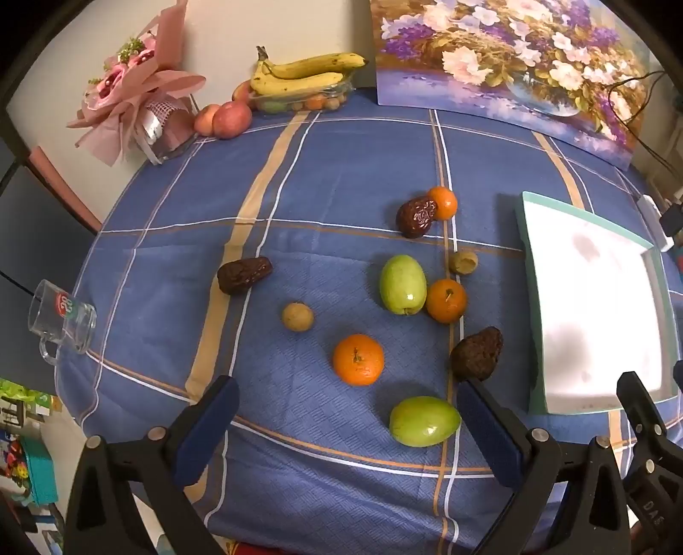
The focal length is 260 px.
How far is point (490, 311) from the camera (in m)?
0.21
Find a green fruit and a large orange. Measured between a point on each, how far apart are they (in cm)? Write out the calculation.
Green fruit: pixel (421, 421), depth ≈ 15.5 cm
Large orange: pixel (359, 355), depth ≈ 18.1 cm
Difference in the image plane ≈ 5.8 cm
Depth difference = 18.1 - 15.5 = 2.6 cm
Straight-line distance = √(difference in the image plane² + depth difference²) = √(5.8² + 2.6²) = 6.4 cm
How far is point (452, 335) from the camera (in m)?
0.21
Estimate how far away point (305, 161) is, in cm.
31.1
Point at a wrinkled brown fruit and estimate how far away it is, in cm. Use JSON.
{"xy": [475, 355], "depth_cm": 17.1}
